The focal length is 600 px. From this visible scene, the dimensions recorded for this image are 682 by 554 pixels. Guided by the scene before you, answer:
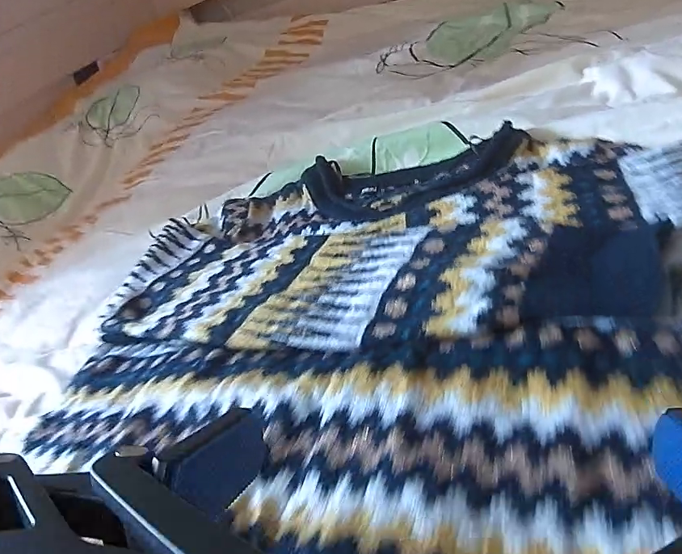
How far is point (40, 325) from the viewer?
1.603 feet

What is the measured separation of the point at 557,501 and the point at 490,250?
152 millimetres

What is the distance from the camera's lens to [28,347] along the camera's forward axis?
1.522 feet

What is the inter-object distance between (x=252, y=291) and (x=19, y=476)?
0.300 metres

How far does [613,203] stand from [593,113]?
15.4 cm

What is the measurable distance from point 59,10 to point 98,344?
1070mm

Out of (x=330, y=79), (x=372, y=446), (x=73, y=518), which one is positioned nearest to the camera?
(x=73, y=518)

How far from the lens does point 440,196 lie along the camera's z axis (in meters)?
0.397

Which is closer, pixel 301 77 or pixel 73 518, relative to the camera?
pixel 73 518

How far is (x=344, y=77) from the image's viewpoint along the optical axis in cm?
79.1

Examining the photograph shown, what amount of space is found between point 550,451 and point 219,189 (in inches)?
18.85

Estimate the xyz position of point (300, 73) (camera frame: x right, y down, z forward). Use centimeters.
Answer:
(-7.1, -31.2, 89.1)

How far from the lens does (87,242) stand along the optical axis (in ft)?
2.055

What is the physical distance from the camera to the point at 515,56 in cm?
63.1

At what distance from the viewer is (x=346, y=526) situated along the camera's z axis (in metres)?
0.202

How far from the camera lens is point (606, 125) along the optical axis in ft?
1.280

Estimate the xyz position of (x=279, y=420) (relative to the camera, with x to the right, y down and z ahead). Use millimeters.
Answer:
(-29, 65, 268)

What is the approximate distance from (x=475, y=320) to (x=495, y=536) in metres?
0.108

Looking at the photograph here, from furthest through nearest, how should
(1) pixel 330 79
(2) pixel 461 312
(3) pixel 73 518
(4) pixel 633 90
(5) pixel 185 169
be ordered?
(1) pixel 330 79 → (5) pixel 185 169 → (4) pixel 633 90 → (2) pixel 461 312 → (3) pixel 73 518

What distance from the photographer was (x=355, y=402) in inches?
10.02

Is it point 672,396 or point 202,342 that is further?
point 202,342

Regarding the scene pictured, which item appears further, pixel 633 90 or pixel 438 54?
pixel 438 54

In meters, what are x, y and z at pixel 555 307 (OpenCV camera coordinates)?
(0.092, 0.013, 0.248)
